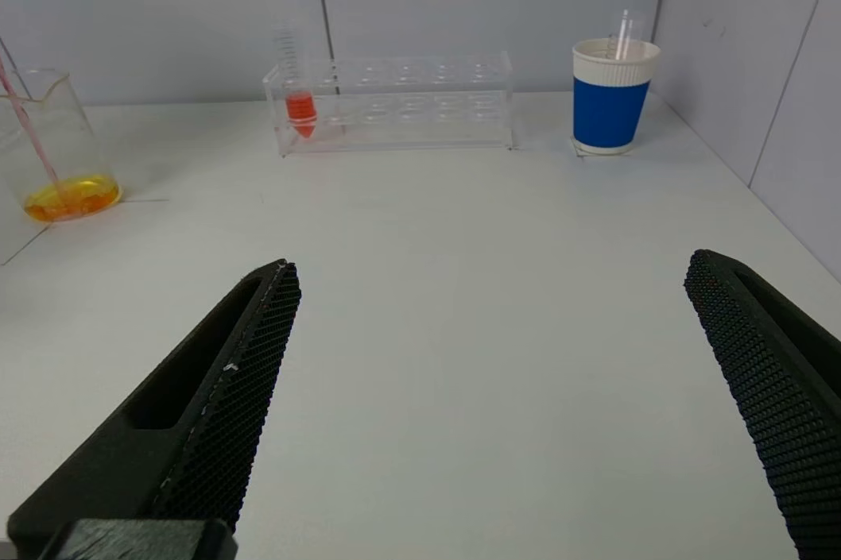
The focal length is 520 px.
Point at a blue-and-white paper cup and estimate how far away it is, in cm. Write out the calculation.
Position in the image: (610, 80)
Endpoints: (616, 59), (616, 153)
Apparent size = 153 - 59 = 94 px
True size ≈ 8.7 cm
Distance from the camera = focal length · true size / apparent size = 520 · 8.7 / 94 = 48.1 cm
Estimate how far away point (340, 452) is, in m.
0.249
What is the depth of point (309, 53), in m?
0.641
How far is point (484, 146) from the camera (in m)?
0.525
